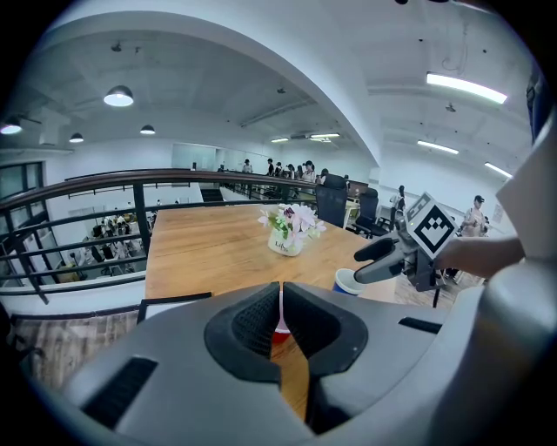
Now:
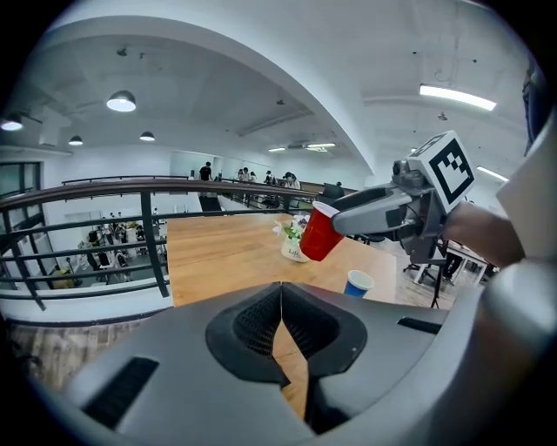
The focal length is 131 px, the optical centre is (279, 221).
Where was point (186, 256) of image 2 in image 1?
[169, 247]
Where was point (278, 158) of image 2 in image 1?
[281, 148]
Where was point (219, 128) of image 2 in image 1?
[221, 119]
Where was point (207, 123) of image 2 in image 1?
[208, 114]
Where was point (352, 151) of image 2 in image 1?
[356, 142]
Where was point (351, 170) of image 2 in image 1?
[355, 161]
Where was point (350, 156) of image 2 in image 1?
[355, 147]
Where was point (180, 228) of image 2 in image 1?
[169, 219]
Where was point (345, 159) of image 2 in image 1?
[350, 150]
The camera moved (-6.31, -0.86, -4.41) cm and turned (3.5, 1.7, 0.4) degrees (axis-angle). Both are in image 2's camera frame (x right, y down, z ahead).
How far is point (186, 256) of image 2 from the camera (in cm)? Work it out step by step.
Match in image 1: (169, 247)
Lens distortion: too large to triangulate
Estimated depth ≈ 38.8 cm
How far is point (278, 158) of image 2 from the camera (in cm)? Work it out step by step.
Match in image 1: (281, 148)
Lens distortion: small
Corrected for the turn = (281, 148) rotated by (-3.5, -1.7, -0.4) degrees = (277, 158)
Shift in x = 277 - 278 = -1 px, too small to triangulate
Estimated depth ≈ 598.7 cm
